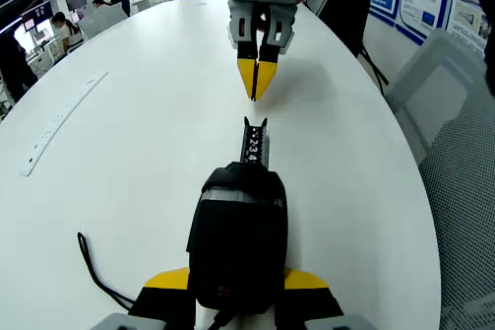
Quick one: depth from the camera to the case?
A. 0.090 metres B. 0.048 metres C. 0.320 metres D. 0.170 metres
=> A
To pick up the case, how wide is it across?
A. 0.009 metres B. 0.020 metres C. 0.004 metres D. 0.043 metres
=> D
